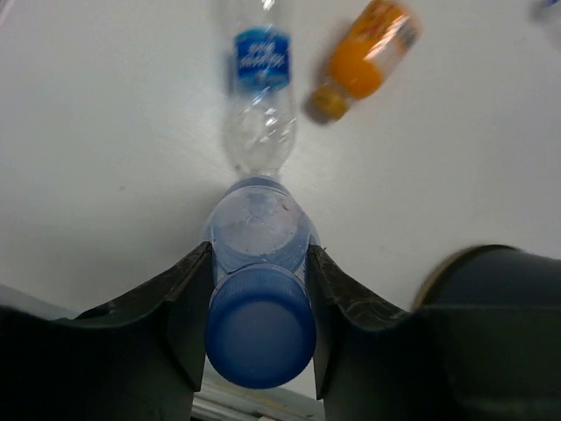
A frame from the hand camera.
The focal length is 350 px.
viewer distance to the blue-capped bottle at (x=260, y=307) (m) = 0.104
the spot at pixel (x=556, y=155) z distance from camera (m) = 0.479
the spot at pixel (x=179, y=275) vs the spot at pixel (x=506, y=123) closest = spot at pixel (x=179, y=275)
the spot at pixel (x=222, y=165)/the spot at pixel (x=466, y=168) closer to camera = spot at pixel (x=222, y=165)
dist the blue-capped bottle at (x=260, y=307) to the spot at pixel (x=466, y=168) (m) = 0.433
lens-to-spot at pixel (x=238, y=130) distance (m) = 0.369
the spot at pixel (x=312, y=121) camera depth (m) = 0.389
